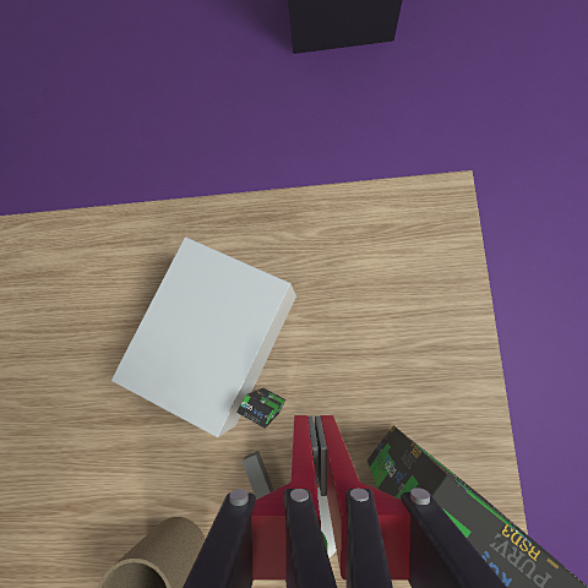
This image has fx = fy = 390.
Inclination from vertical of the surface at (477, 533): 90 deg
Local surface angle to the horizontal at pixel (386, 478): 90 deg
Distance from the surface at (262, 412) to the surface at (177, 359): 107 mm
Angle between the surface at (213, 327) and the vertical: 90 deg
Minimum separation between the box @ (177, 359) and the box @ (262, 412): 10 mm
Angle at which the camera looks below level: 79 deg
